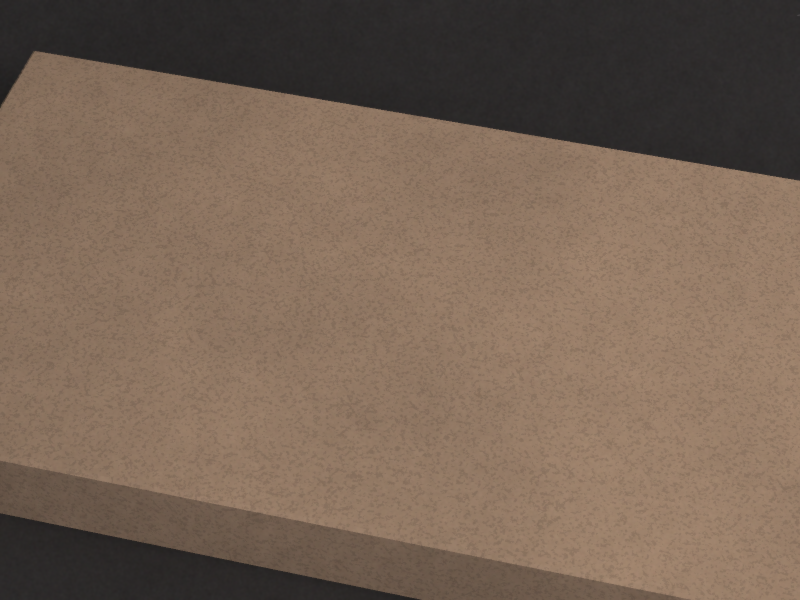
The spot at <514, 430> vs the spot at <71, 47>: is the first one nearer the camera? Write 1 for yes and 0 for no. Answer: 1
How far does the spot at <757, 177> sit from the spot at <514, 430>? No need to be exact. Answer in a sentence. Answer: Taking depth into account, the spot at <514, 430> and the spot at <757, 177> are 109 millimeters apart.
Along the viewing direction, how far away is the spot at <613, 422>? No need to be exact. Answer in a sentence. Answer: Relative to the camera, the spot at <613, 422> sits at a depth of 452 millimeters.
